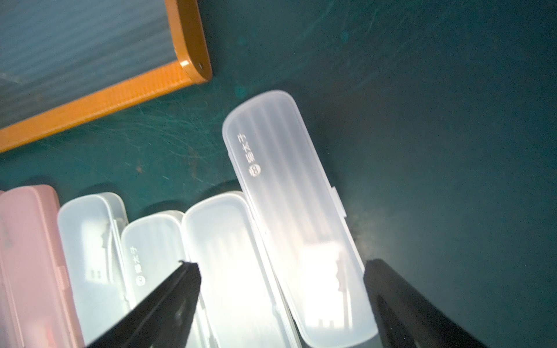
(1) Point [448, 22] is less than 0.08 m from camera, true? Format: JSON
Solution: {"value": false}
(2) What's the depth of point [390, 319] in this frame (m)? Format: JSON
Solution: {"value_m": 0.078}
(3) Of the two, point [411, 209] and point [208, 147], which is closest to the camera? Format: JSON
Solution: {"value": "point [411, 209]"}
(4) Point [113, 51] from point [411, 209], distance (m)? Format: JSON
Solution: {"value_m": 0.343}
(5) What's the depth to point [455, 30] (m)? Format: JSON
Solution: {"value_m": 0.169}
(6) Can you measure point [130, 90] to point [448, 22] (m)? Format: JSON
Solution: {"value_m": 0.299}
